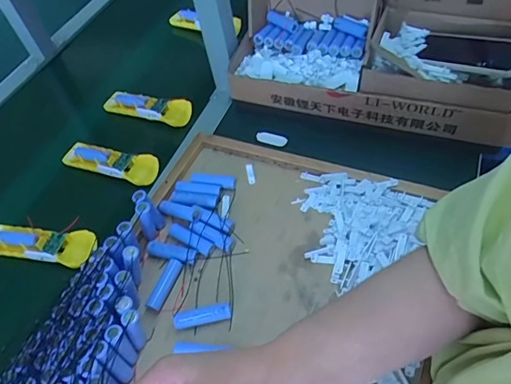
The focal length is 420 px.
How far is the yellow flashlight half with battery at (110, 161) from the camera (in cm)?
66.0
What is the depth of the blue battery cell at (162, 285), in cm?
51.5
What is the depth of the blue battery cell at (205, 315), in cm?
48.7
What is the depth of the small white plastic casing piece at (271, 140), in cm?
66.5
